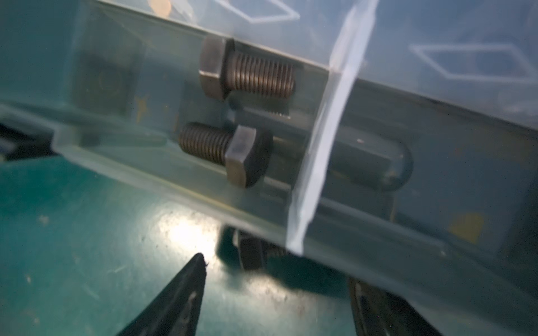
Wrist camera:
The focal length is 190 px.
Question: What is the dark bolt seen at <252, 253>'s position relative to the fingertips, in the tool frame in m? Round it.
Answer: I can touch the dark bolt seen at <252, 253> with my fingertips by moving 0.01 metres left, 0.02 metres up and 0.01 metres back.

